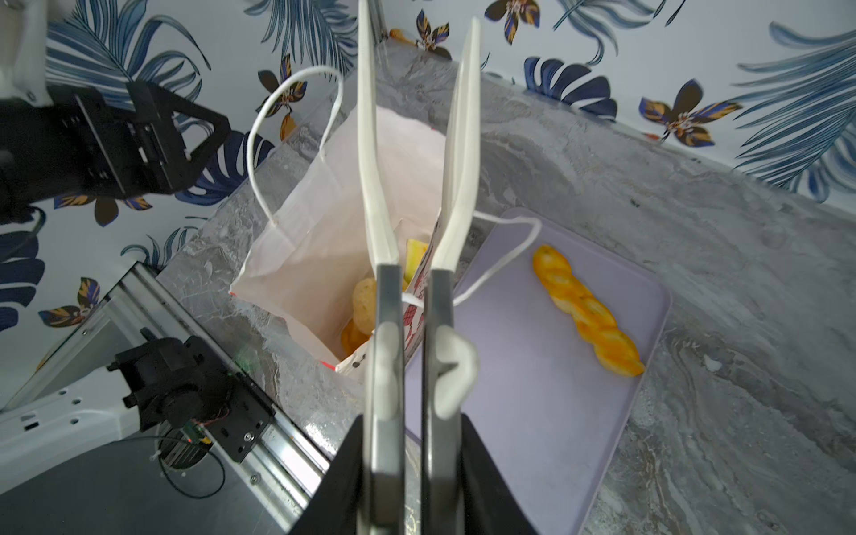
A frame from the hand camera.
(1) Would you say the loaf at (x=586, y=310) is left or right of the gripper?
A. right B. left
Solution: A.
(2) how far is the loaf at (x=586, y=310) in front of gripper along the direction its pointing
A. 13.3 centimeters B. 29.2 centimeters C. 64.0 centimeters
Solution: B.
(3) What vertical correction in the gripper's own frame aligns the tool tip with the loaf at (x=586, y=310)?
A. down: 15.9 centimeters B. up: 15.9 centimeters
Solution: A.
